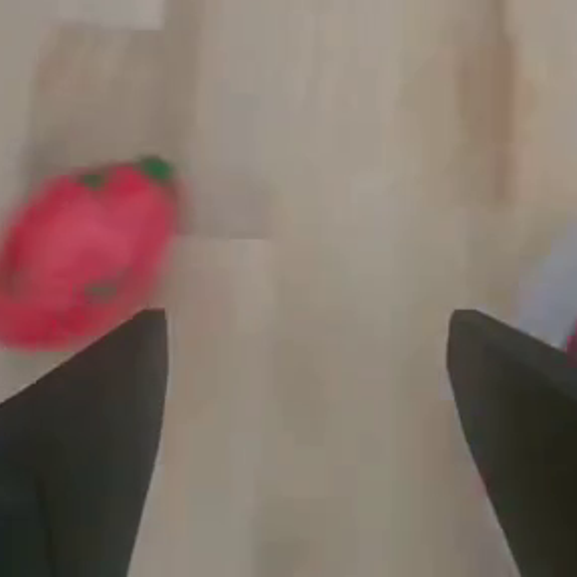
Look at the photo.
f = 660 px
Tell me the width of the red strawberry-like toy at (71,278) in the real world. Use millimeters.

50

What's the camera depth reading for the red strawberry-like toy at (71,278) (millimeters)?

205

